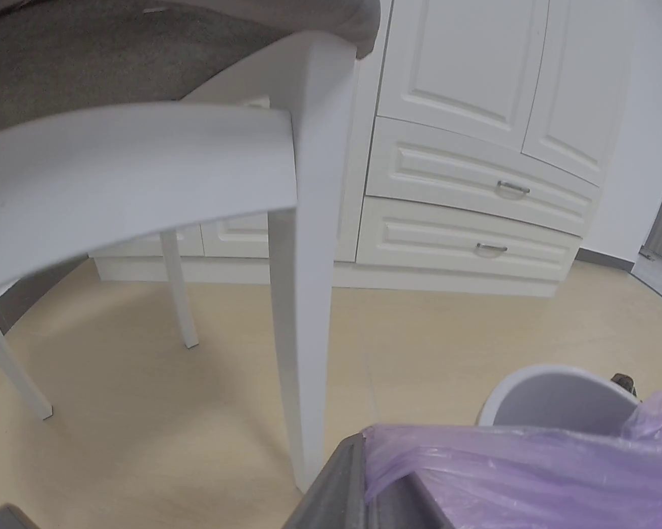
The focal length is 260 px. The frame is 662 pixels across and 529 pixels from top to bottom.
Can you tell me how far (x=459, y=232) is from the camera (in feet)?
2.206

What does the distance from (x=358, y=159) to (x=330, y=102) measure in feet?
1.710

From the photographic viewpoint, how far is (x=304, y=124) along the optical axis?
0.098m

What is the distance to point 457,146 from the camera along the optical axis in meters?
0.566

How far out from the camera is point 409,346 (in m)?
0.538

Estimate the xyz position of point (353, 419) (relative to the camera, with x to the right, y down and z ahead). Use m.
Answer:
(0.031, 0.245, 0.370)

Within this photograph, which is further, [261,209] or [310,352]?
[310,352]

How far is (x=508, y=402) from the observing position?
0.158 meters

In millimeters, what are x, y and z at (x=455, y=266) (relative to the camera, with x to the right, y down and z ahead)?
(365, -2, 721)

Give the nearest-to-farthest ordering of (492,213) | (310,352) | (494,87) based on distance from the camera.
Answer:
1. (310,352)
2. (494,87)
3. (492,213)

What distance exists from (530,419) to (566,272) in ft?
2.883

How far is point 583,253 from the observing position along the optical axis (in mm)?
1311

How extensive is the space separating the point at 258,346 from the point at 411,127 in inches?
22.79

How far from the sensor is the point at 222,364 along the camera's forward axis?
461 millimetres

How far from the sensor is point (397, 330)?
58.6cm

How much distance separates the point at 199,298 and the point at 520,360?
82.4cm

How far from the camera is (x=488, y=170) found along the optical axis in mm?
588

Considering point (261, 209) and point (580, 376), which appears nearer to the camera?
point (261, 209)

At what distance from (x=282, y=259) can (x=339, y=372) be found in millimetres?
392

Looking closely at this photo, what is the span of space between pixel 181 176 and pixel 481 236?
764mm

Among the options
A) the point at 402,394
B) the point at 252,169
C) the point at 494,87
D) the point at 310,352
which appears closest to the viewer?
the point at 252,169

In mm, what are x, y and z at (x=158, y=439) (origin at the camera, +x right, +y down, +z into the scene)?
(-272, 250, 304)

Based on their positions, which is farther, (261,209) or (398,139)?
(398,139)
